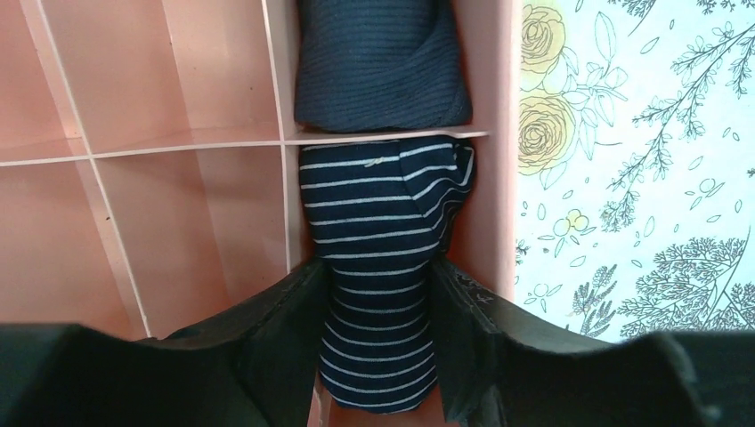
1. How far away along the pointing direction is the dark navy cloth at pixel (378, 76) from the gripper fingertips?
2.4 cm
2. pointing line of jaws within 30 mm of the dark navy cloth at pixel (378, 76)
no
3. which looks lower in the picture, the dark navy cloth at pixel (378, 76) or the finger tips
the finger tips
